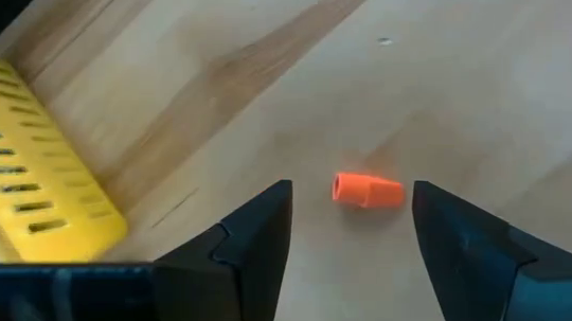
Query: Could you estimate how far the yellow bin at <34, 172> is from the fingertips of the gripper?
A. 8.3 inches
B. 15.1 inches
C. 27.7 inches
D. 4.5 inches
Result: D.
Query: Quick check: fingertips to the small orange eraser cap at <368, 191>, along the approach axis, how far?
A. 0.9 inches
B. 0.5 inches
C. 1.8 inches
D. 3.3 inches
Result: B.
